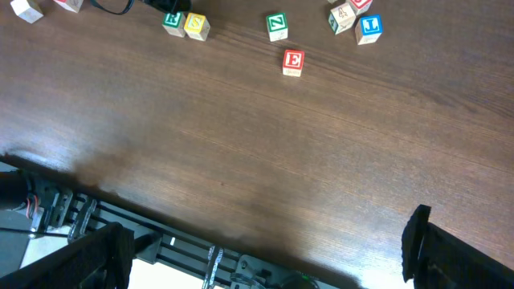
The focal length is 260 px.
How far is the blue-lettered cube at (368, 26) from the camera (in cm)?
40.0
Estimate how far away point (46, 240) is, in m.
0.45
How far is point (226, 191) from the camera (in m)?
0.43
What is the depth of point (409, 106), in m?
0.42
